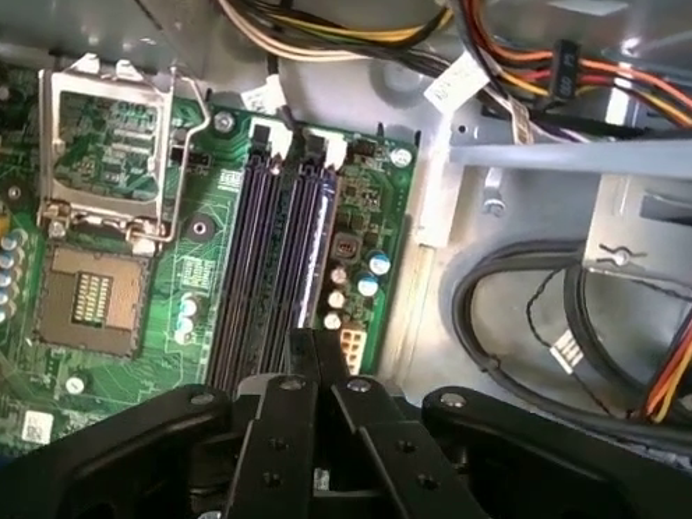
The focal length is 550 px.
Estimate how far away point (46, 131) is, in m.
0.201
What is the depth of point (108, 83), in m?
0.192
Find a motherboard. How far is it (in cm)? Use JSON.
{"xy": [76, 242], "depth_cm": 22.0}
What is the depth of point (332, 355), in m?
0.144
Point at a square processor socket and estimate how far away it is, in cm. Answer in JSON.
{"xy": [95, 293], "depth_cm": 22.3}
